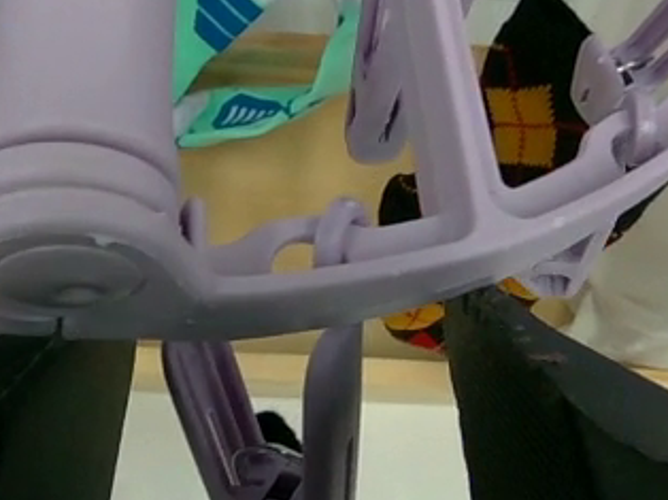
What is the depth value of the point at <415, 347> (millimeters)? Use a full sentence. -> In this image, the depth of the point at <415, 347> is roughly 539mm.
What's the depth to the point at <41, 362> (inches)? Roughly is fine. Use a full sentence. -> The estimated depth of the point at <41, 362> from the camera is 4in.
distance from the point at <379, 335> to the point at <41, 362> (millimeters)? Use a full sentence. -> In the real scene, the point at <379, 335> and the point at <41, 362> are separated by 452mm, point to point.
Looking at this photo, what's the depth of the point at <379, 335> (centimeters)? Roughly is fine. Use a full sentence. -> From the viewpoint of this photo, the point at <379, 335> is 54cm away.
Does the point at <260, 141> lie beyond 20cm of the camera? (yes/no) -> Yes.
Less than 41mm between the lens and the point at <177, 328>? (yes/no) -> No.
